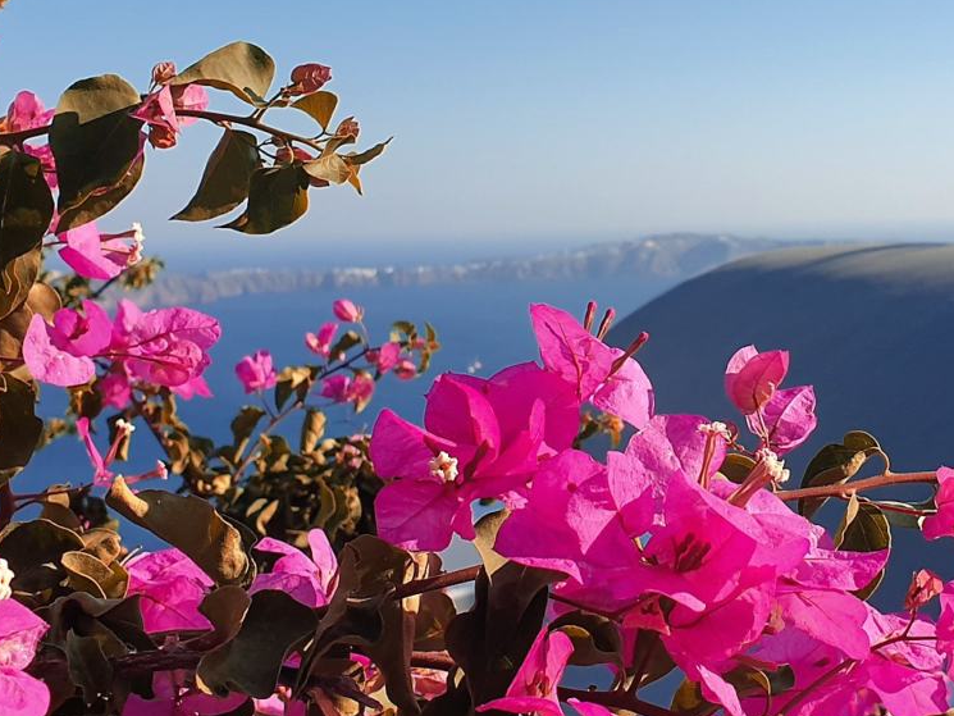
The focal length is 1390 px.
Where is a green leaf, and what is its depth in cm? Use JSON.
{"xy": [95, 147], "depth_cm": 35.1}
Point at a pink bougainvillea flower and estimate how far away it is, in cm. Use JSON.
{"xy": [465, 451], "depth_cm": 33.5}
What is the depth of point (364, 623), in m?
0.320
